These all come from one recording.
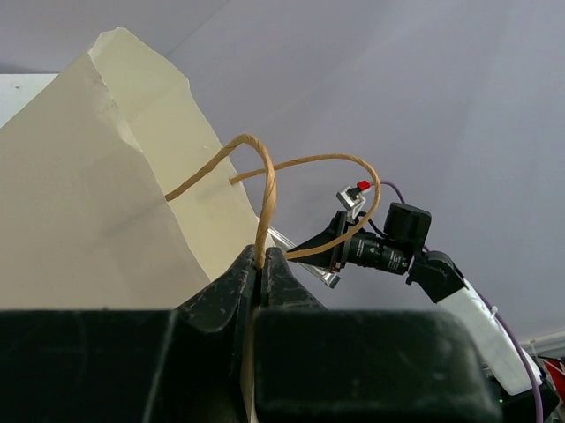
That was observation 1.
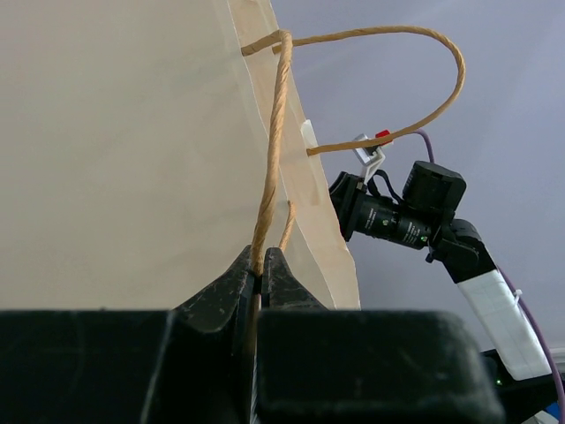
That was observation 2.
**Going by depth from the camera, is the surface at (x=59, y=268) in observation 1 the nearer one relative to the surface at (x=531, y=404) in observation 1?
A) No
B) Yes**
B) Yes

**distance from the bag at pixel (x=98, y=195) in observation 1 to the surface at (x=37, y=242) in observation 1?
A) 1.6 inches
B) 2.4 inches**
B) 2.4 inches

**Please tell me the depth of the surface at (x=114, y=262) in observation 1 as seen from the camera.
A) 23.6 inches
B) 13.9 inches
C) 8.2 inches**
C) 8.2 inches

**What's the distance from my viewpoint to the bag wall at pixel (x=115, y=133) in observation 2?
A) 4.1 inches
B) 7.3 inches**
B) 7.3 inches

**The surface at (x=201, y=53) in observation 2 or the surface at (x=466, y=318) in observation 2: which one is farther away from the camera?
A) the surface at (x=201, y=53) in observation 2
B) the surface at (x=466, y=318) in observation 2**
B) the surface at (x=466, y=318) in observation 2

